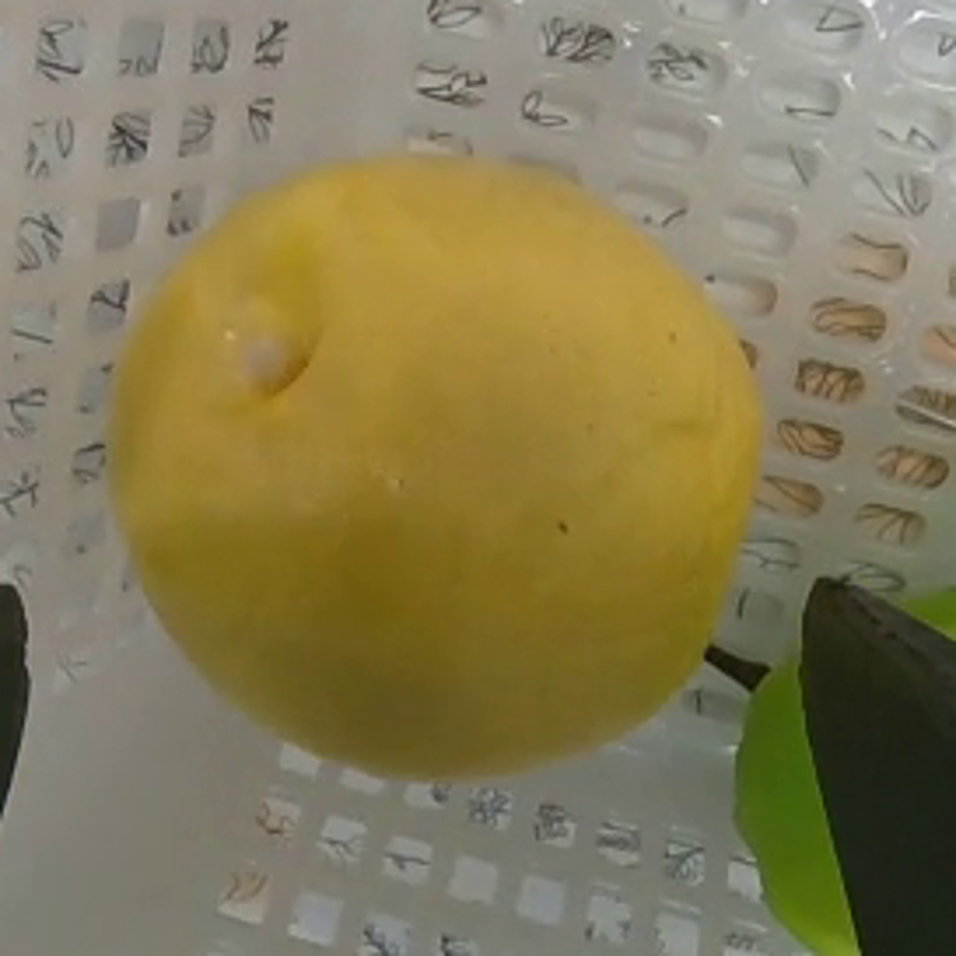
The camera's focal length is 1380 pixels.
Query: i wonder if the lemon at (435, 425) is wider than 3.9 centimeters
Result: Yes.
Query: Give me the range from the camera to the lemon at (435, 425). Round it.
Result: Approx. 14 centimeters.
